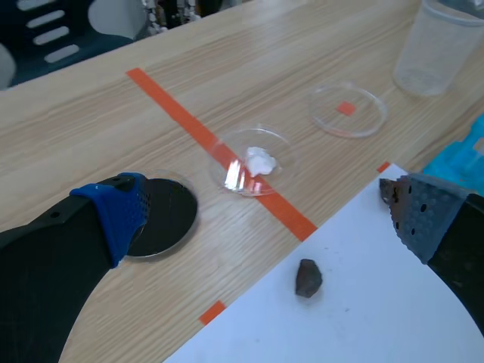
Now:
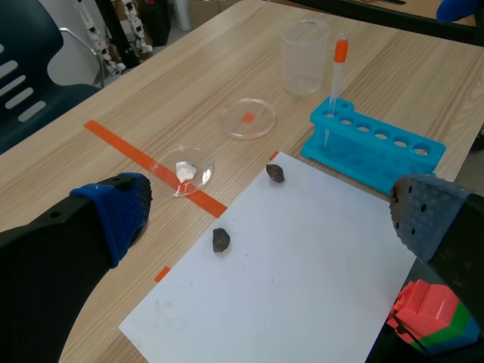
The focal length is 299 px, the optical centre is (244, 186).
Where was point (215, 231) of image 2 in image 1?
[302, 262]
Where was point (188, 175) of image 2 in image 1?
[264, 167]
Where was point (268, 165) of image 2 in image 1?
[383, 180]
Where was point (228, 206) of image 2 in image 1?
[319, 227]
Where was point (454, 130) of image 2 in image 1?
out of view
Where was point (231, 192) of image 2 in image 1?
[323, 206]
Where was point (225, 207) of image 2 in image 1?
[315, 227]
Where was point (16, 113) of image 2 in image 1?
[43, 52]
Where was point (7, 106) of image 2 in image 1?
[35, 41]
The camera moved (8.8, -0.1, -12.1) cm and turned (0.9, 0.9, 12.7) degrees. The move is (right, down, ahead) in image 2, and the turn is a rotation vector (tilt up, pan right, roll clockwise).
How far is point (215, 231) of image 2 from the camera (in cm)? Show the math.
In image 1: (302, 262)
Lens distortion: small
Without the rotation = (302, 262) rotated by (-0.9, -0.9, -12.7) degrees = (313, 253)
Shift in x = 313 - 215 = 98 px
Pixels from centre = 313 - 244 = 69 px
Depth = (focal length * move right - pixels from centre * move ahead) / shift = (299 * 8.8 - 69 * (-12.1)) / 98 = (2631.2 - (-834.9)) / 98 = 3466.1 / 98 = 35.4 cm
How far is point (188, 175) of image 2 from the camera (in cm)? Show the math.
In image 1: (264, 167)
Lens distortion: small
Without the rotation = (264, 167) rotated by (-0.9, -0.9, -12.7) degrees = (255, 168)
Shift in x = 255 - 188 = 67 px
Pixels from centre = 255 - 244 = 11 px
Depth = (focal length * move right - pixels from centre * move ahead) / shift = (299 * 8.8 - 11 * (-12.1)) / 67 = (2631.2 - (-133.1)) / 67 = 2764.3 / 67 = 41.3 cm
